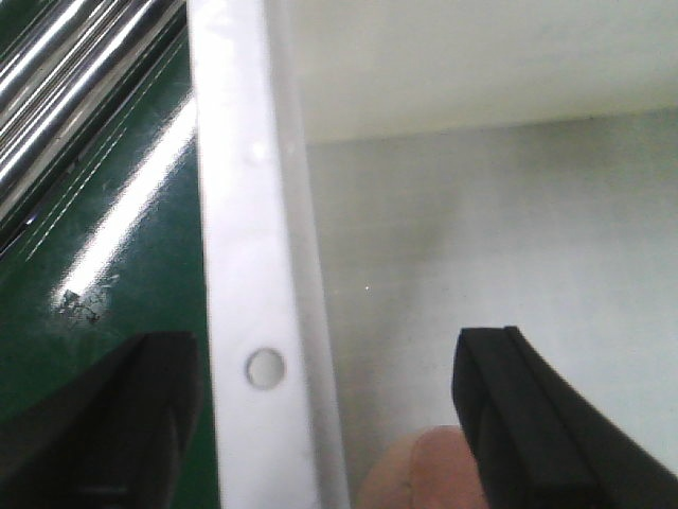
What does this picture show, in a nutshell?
It's a close-up from a gripper's camera of a white-rimmed pale container on a dark green surface, with a rounded pinkish-brown object partly visible inside.
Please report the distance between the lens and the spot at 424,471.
Its depth is about 22.4 centimeters.
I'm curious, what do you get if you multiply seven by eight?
Seven times eight is fifty-six.
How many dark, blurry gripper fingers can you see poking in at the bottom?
Two gripper fingers.
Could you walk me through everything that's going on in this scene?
A pale container with a thick white rim fills the right side, and part of a rounded pinkish-brown object shows at the bottom of it. To the left is a dark green surface with a bright streak of reflected light and some shiny metal bars in the upper corner. Two dark, out-of-focus gripper fingers reach in from the lower edge.
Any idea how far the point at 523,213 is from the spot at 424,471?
My estimate is 16.1 centimeters.
